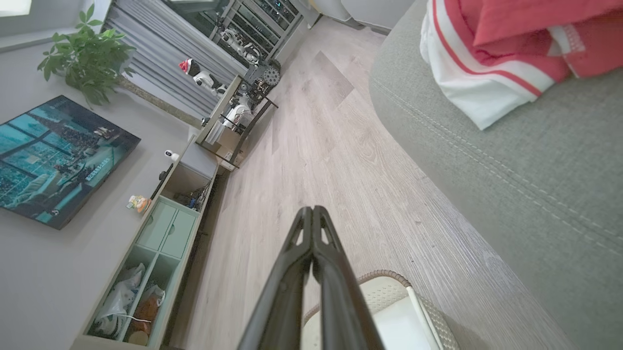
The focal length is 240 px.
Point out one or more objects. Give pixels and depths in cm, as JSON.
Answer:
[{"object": "potted plant", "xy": [85, 53], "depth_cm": 224.2}, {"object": "low cabinet", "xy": [165, 234], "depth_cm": 165.1}]

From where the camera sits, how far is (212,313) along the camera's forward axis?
4.151ft

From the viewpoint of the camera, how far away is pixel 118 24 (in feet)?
9.779

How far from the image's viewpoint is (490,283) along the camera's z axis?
0.432 m

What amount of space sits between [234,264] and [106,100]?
2.364 m

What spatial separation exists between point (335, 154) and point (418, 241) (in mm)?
598

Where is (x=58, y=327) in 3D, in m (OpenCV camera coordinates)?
(-1.356, 0.816, 1.242)

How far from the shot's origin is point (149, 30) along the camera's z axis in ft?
10.121

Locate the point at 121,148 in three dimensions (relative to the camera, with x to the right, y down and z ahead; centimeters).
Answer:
(-170.0, -24.8, 216.4)

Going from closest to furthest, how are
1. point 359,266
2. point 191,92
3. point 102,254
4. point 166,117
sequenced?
1. point 359,266
2. point 102,254
3. point 166,117
4. point 191,92

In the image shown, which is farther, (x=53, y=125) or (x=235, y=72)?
(x=235, y=72)

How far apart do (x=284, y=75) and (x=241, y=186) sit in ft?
5.441

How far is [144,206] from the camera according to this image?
1.952m

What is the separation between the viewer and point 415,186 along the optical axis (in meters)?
0.666

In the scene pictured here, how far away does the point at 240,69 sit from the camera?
140.52 inches

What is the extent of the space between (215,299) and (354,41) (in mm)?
1832

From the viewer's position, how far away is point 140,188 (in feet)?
6.952

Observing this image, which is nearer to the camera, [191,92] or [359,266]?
[359,266]
